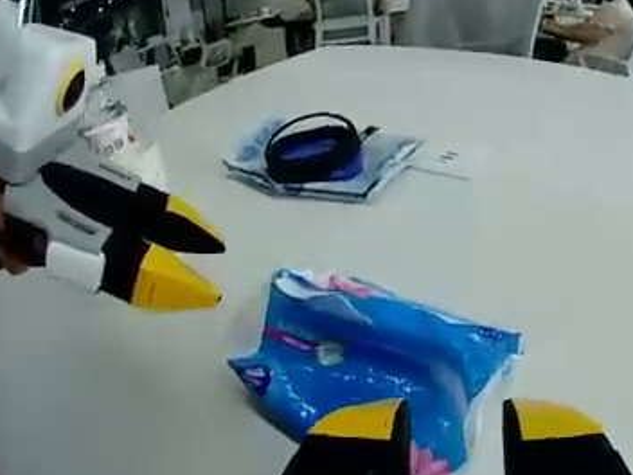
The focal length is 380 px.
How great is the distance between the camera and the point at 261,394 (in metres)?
0.199

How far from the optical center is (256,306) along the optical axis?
0.905 feet

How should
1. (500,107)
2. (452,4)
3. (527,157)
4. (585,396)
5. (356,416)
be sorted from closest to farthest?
(356,416), (585,396), (527,157), (500,107), (452,4)

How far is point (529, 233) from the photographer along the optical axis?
271 mm

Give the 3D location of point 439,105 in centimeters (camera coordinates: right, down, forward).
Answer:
(17.7, -20.2, 52.9)

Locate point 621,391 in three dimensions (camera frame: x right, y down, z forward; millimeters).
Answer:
(163, 92, 150)

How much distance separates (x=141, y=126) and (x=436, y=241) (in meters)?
0.762

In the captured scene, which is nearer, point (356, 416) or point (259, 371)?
point (356, 416)

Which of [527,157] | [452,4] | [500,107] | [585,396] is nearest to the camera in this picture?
[585,396]

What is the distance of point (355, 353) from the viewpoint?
0.615 feet

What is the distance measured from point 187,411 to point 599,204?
1.240ft

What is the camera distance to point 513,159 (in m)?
0.366

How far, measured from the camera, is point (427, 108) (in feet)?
1.707

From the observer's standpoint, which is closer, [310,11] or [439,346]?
[439,346]

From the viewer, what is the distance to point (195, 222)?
25.3 centimetres

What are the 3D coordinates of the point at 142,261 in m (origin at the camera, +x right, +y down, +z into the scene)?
(-0.092, 0.012, 0.184)

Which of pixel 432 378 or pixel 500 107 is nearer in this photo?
pixel 432 378

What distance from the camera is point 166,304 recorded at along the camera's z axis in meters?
0.192

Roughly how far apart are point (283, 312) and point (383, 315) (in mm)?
64

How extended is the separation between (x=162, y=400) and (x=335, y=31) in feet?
10.319

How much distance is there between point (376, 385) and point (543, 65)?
2.797 ft

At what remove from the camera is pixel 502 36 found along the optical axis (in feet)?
2.670

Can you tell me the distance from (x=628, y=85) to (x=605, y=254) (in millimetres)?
635
